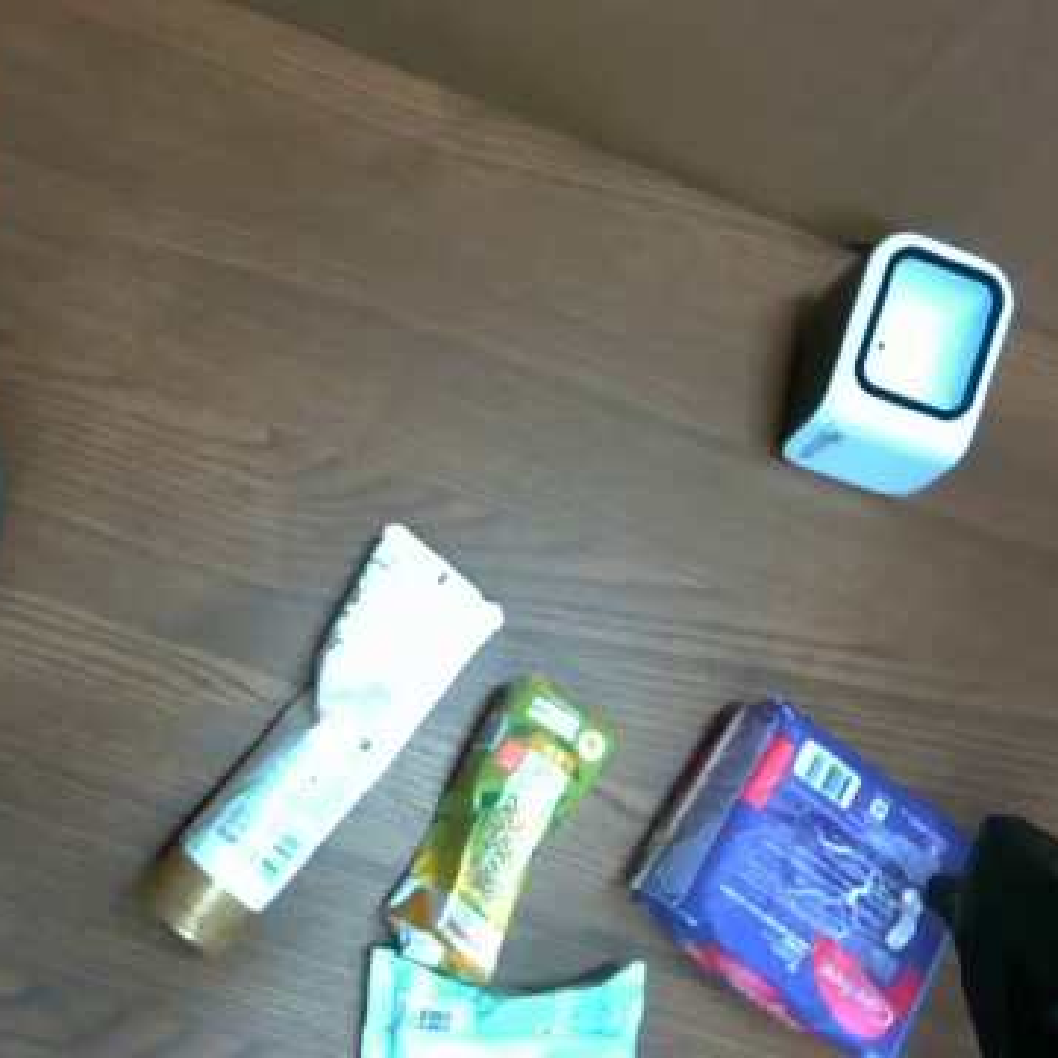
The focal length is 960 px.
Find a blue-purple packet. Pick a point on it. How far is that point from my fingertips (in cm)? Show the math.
Where the fingertips would meet: pixel (433, 870), depth ≈ 9.5 cm
Blue-purple packet: pixel (794, 853), depth ≈ 44.6 cm
Ahead = object depth − fingertip depth = 44.6 − 9.5 = 35.1 cm
Right of the fingertips ≈ 16.6 cm
Down from the fingertips ≈ 11.7 cm
Straight-line distance = √(ahead² + right² + down²) = √(35.1² + 16.6² + 11.7²) = 40.6 cm
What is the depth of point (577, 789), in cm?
45.0
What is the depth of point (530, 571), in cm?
51.8
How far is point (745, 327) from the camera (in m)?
0.587
